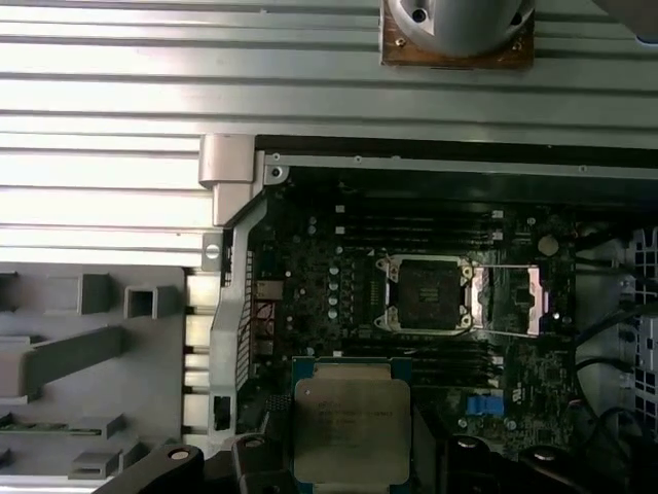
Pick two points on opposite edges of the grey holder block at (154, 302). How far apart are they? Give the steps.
Actual size ≈ 5.4 cm
Edges: (124, 302), (180, 302)
Apparent size = 180 − 124 = 56 px
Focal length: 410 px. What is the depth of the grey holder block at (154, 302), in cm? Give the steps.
Depth = focal length × actual size ÷ apparent size = 410 × 5.4 ÷ 56 = 39.5 cm
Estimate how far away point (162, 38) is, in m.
0.430
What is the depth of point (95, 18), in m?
0.431
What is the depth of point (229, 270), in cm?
26.3
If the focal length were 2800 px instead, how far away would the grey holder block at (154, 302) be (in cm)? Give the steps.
Depth = focal length × actual size ÷ apparent size = 2800 × 5.4 ÷ 56 = 270.0 cm
